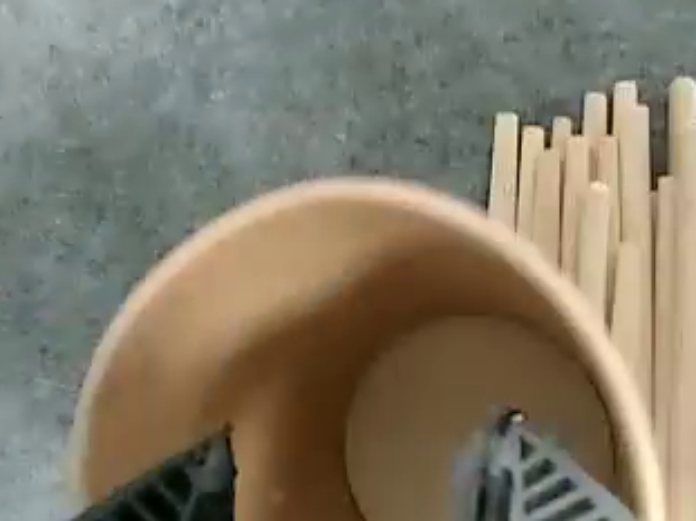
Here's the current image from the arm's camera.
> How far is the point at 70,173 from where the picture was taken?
21.9cm
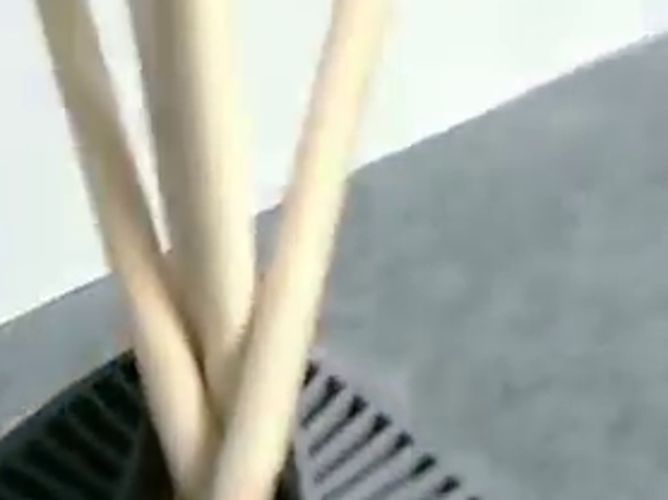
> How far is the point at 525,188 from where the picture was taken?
58.4cm
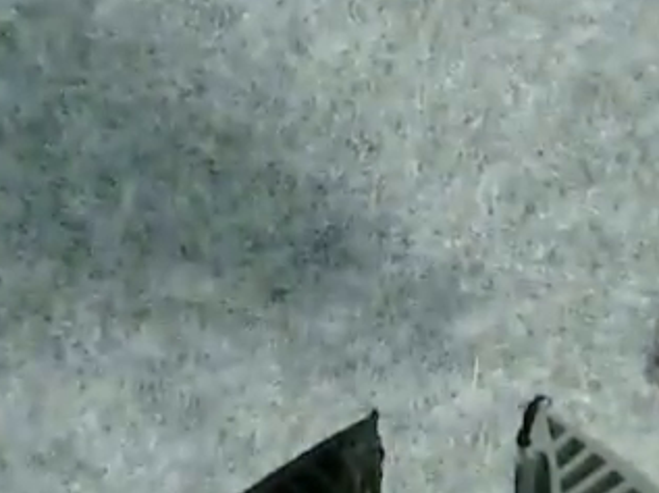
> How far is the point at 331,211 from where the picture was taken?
16.0cm
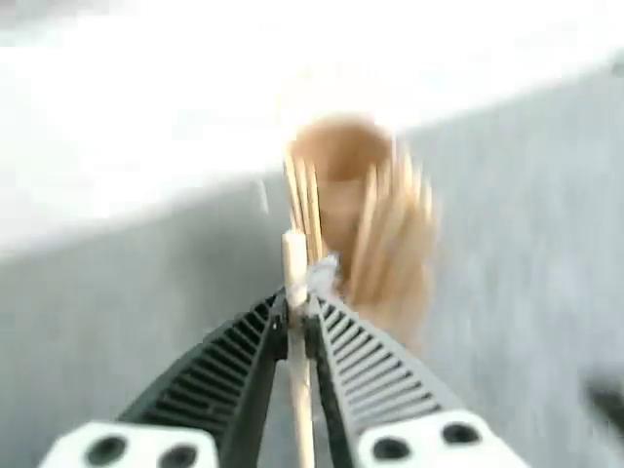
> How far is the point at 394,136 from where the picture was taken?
52.1cm
